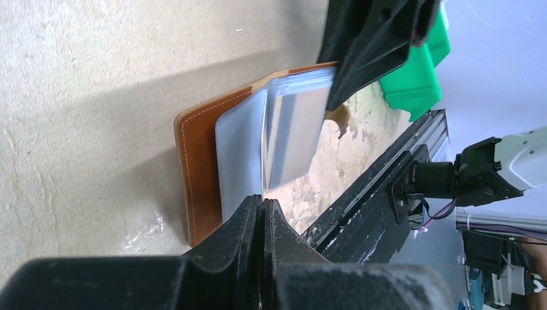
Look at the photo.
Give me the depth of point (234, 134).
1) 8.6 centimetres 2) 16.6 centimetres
2
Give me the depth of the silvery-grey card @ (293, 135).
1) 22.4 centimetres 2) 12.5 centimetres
1
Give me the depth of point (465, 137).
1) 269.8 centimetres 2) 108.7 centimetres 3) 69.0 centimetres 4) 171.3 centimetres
3
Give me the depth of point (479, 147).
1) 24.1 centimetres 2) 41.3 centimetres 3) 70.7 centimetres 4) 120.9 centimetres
2
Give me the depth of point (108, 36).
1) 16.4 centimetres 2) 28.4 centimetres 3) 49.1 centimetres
1
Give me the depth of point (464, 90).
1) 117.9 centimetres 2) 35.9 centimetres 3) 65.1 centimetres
3
